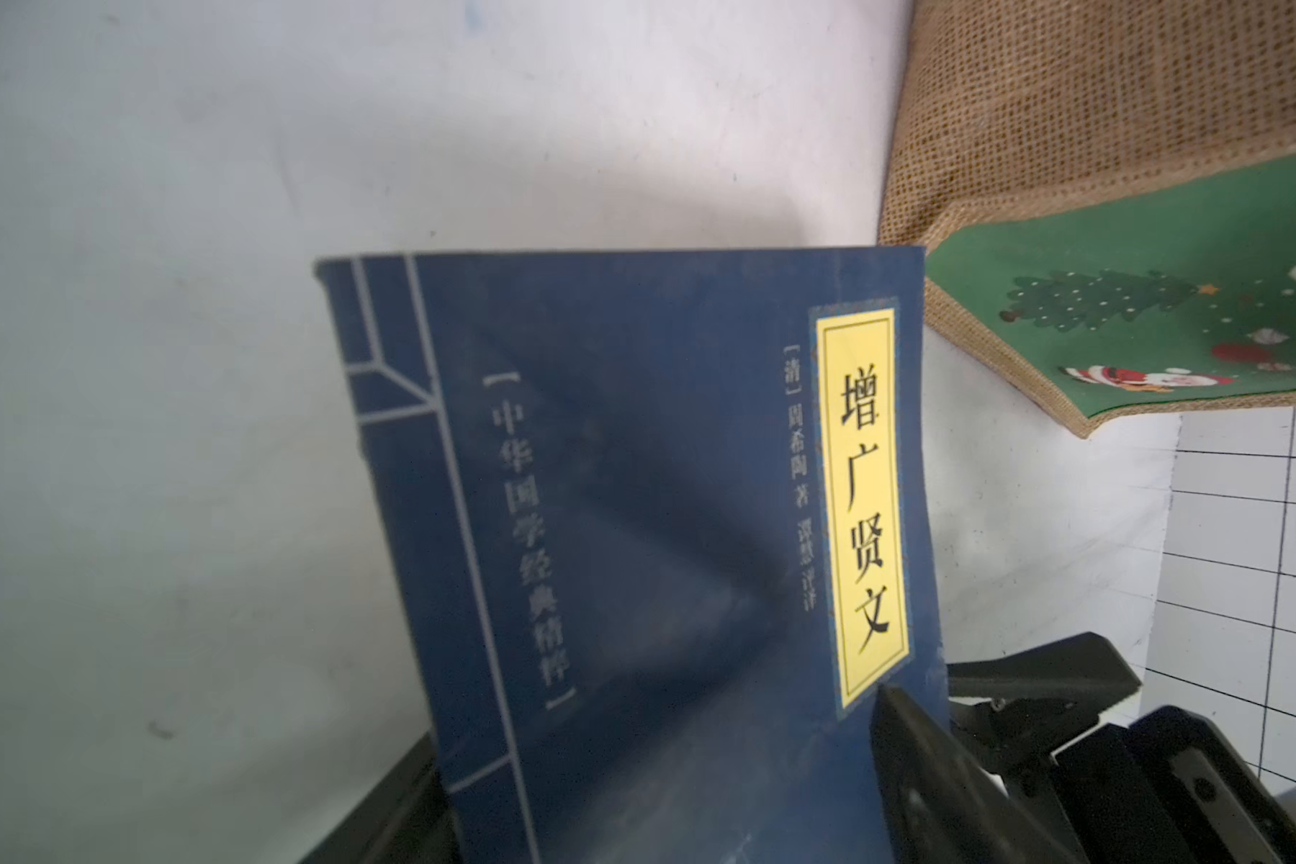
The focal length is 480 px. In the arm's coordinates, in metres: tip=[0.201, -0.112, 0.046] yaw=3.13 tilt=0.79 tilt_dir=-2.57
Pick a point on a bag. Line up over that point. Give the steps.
Bag: at (1112, 190)
Going straight down, the gripper lands at: (594, 648)
Offset right in the image ≈ 0.110 m
Offset up in the image ≈ 0.107 m
Image right, in the arm's axes = (cos(yaw), sin(yaw)) = (cos(3.13), sin(3.13)) = (-1.000, 0.012)
Image up, in the arm's axes = (-sin(yaw), cos(yaw)) = (-0.012, -1.000)
Move = offset right * image right + offset up * image up = 0.110 * (-1.000, 0.012) + 0.107 * (-0.012, -1.000) = (-0.111, -0.106) m
Goal = tip + move = (0.201, -0.112) + (-0.111, -0.106) = (0.090, -0.218) m
Distance to move = sqrt((-0.111)^2 + (-0.106)^2) = 0.153 m
Already lined up (within 0.02 m)? 0.153 >= 0.02, so no
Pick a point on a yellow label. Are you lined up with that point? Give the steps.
Yellow label: at (867, 604)
Going straight down, the gripper lands at: (594, 648)
Offset right in the image ≈ 0.056 m
Offset up in the image ≈ 0.009 m
Image right, in the arm's axes = (cos(yaw), sin(yaw)) = (cos(3.13), sin(3.13)) = (-1.000, 0.012)
Image up, in the arm's axes = (-sin(yaw), cos(yaw)) = (-0.012, -1.000)
Move = offset right * image right + offset up * image up = 0.056 * (-1.000, 0.012) + 0.009 * (-0.012, -1.000) = (-0.056, -0.008) m
Goal = tip + move = (0.201, -0.112) + (-0.056, -0.008) = (0.145, -0.120) m
Distance to move = sqrt((-0.056)^2 + (-0.008)^2) = 0.057 m
Lined up (within 0.02 m)? 0.057 >= 0.02, so no
